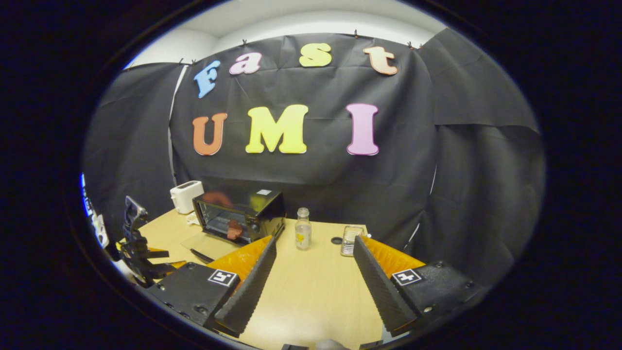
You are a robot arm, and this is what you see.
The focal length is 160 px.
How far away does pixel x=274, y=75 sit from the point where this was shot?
It's about 26.2 inches away.
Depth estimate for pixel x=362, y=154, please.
About 27.9 inches from the camera.
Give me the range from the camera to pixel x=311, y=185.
I'd estimate 31.0 inches.
